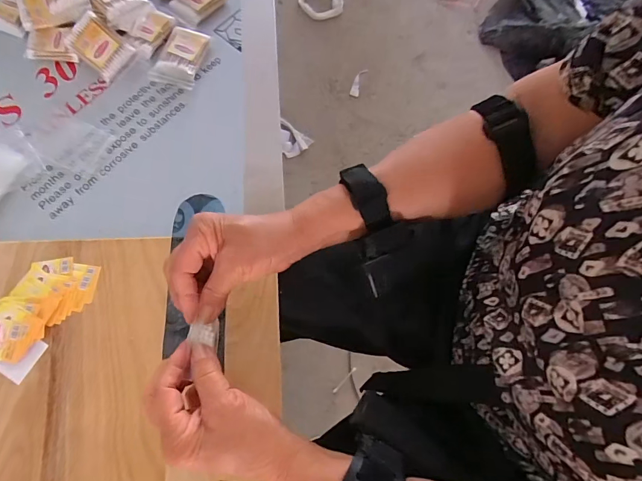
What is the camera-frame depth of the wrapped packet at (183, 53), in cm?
55.0
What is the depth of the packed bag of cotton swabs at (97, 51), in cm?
53.3
